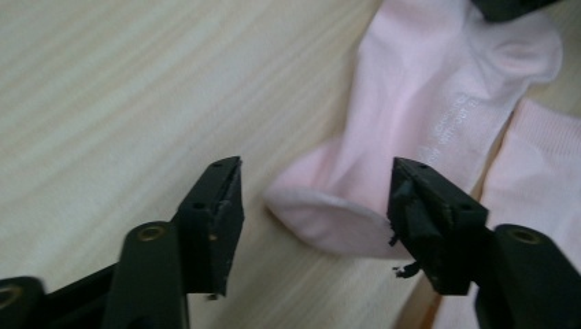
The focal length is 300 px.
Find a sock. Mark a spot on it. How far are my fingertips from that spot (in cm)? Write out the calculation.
Where the fingertips would meet: at (315, 184), depth ≈ 11.4 cm
Sock: at (448, 66), depth ≈ 14.5 cm
Ahead = object depth - fingertip depth = 14.5 - 11.4 = 3.1 cm
Right of the fingertips ≈ 6.8 cm
Down from the fingertips ≈ -5.6 cm
Distance = √(ahead² + right² + down²) = √(3.1² + 6.8² + (-5.6)²) = 9.3 cm
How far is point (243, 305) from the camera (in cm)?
11.9
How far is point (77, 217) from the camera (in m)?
0.119
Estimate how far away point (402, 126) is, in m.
0.129
